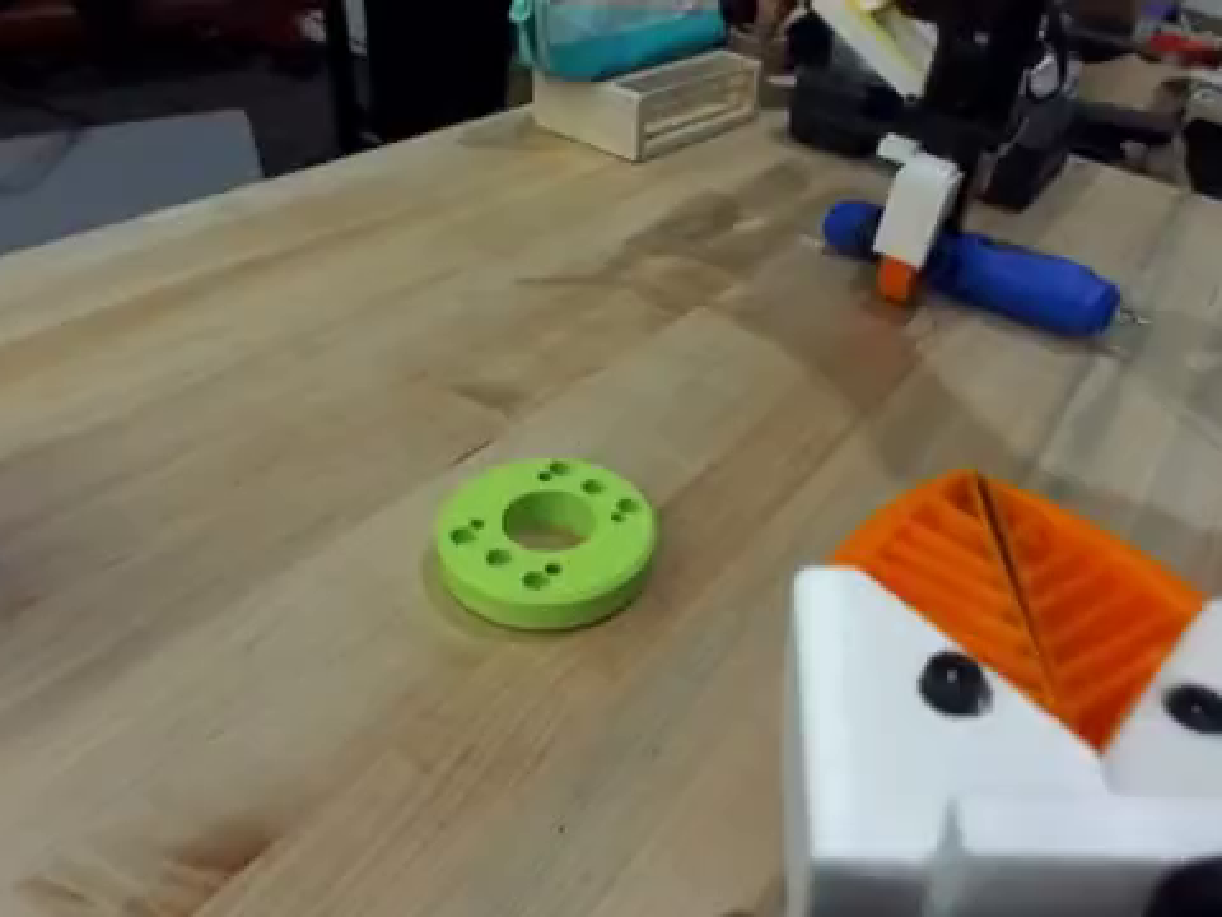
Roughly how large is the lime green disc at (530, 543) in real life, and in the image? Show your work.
True size ~ 8.6 cm
Edges: (436, 543), (655, 543)
Size in pixels = 655 - 436 = 219 px
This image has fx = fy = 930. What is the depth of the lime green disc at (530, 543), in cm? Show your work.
Distance from the camera = focal length * true size / size in pixels = 930 * 8.6 / 219 = 36.5 cm
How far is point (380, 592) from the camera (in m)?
0.365
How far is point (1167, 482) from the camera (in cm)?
49.9
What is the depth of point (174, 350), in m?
0.475
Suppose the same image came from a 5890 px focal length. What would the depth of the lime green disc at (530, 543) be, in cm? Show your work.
Distance from the camera = focal length * true size / size in pixels = 5890 * 8.6 / 219 = 231.3 cm
